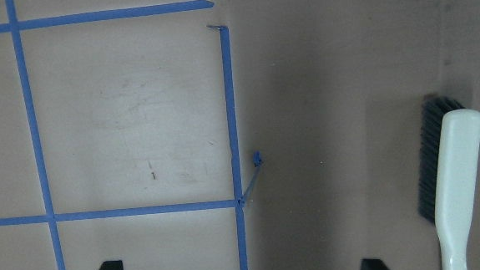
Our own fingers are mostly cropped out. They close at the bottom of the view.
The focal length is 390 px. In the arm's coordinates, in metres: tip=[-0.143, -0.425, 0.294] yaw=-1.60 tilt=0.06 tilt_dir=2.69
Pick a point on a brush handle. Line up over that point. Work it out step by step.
Brush handle: at (460, 127)
Spot straight below the gripper: (233, 133)
Gap right in the image ≈ 0.230 m
Gap up in the image ≈ 0.013 m
Image right, in the arm's axes = (cos(yaw), sin(yaw)) = (cos(-1.60), sin(-1.60)) = (-0.029, -1.000)
Image up, in the arm's axes = (-sin(yaw), cos(yaw)) = (1.000, -0.029)
Move = gap right × image right + gap up × image up = 0.230 × (-0.029, -1.000) + 0.013 × (1.000, -0.029) = (0.006, -0.230) m
New position = tip + move = (-0.143, -0.425) + (0.006, -0.230) = (-0.137, -0.655) m
Distance to move = √(0.006² + (-0.230)²) = 0.230 m
Already lined up (within 0.02 m)? 0.230 ≥ 0.02, so no
